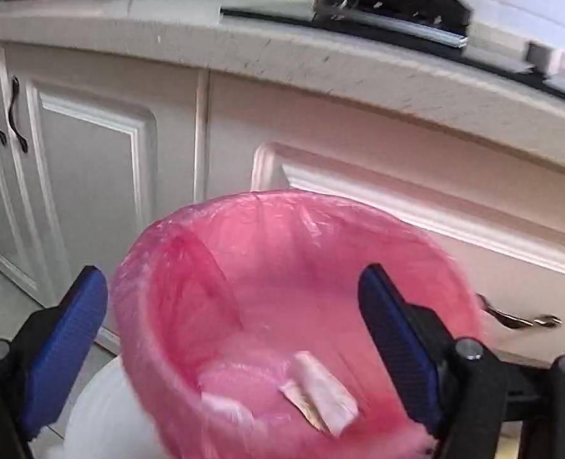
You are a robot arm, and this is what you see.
**In this picture, how far from the camera is the point at [524, 238] in cm? Answer in JSON.**
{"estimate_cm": 32.5}

**How far into the scene is the point at [66, 184], counting from the camera in cm? Answer in JSON.**
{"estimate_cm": 53.5}

**Give me the range from the camera to the point at [6, 177]. [cm] Answer in JSON.**
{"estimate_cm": 60.8}

**Find the distance between the point at [409, 248] and the camera. [cm] Answer in JSON.**
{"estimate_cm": 32.0}

**Does the camera see the point at [47, 139] at a greater distance than the point at [212, 161]? Answer in JSON.**
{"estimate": true}

**What's the depth of the point at [381, 449] in this frame in cm? Answer in JSON.**
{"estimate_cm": 16.9}

